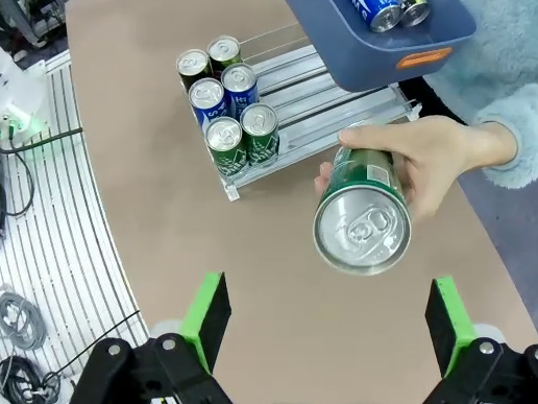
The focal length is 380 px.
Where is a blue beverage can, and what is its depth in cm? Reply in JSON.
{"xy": [240, 78], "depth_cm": 53.1}
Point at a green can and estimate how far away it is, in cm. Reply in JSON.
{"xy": [225, 144], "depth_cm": 49.6}
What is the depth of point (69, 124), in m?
0.767
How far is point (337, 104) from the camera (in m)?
0.684
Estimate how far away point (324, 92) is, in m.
0.690
